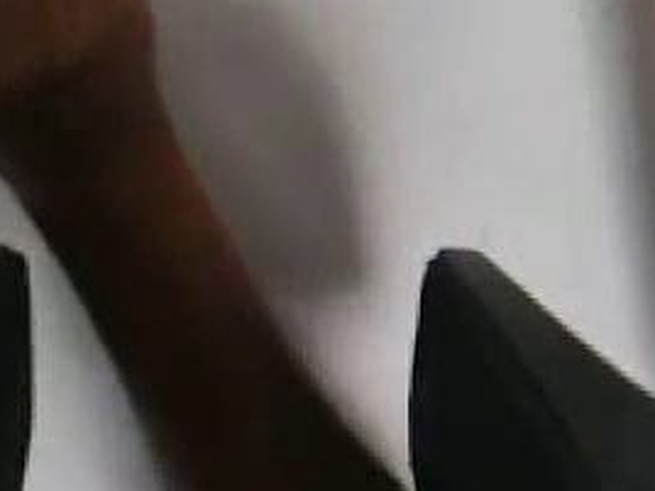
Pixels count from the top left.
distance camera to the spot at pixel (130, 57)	11.5 centimetres
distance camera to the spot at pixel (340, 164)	13.5 centimetres
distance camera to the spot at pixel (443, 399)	11.1 centimetres
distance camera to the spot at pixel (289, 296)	13.7 centimetres
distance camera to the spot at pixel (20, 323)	11.1 centimetres
